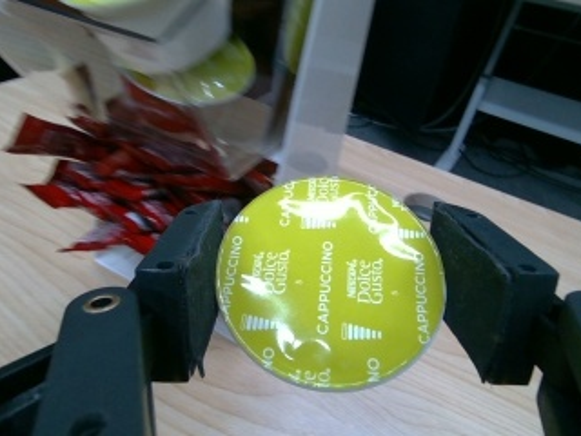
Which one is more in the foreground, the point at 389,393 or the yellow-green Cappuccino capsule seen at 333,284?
yellow-green Cappuccino capsule seen at 333,284

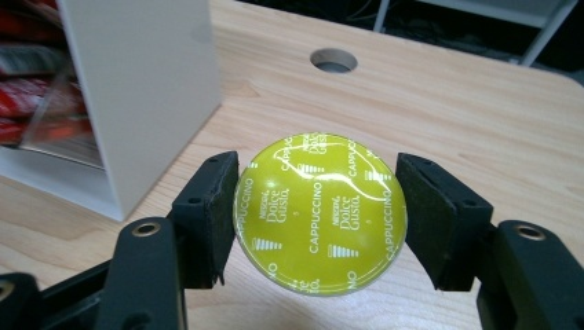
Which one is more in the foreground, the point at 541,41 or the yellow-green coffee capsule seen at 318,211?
yellow-green coffee capsule seen at 318,211

